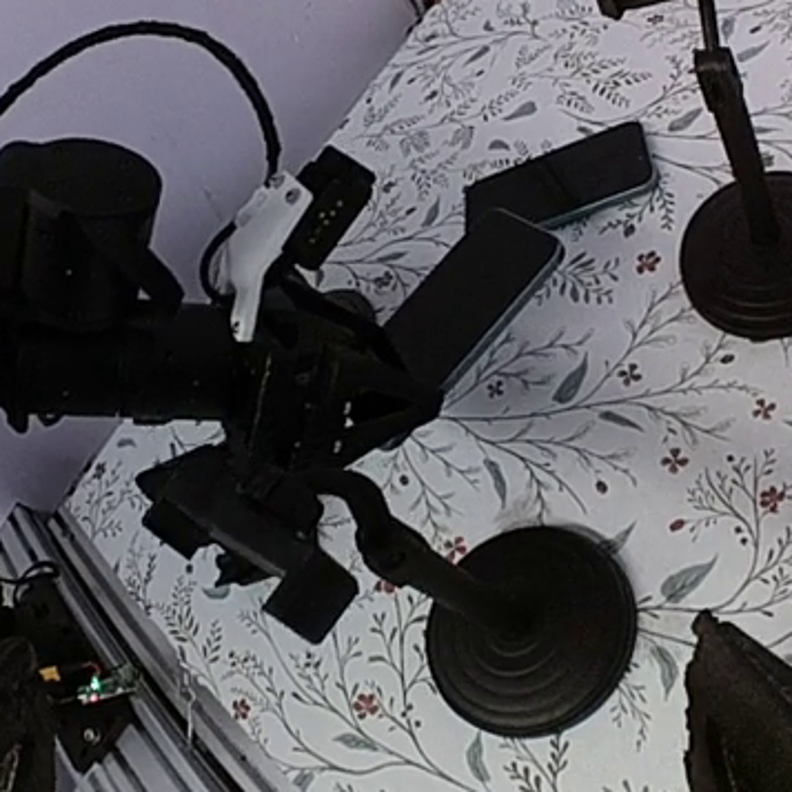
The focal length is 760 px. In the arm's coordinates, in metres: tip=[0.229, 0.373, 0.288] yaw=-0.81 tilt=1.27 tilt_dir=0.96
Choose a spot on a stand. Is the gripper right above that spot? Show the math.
Stand: pixel (770, 247)
Where the gripper would land: (713, 777)
Error right in the picture ≈ 0.110 m
Error up in the picture ≈ 0.254 m
Picture right, in the arm's axes = (cos(yaw), sin(yaw)) = (cos(-0.81), sin(-0.81)) = (0.689, -0.724)
Picture up, in the arm's axes = (-sin(yaw), cos(yaw)) = (0.724, 0.689)
Move = error right × picture right + error up × picture up = 0.110 × (0.689, -0.724) + 0.254 × (0.724, 0.689) = (0.260, 0.095) m
New position = tip + move = (0.229, 0.373) + (0.260, 0.095) = (0.489, 0.468) m
Length of the move = √(0.260² + 0.095²) = 0.277 m
Lined up (within 0.02 m)? 0.277 ≥ 0.02, so no
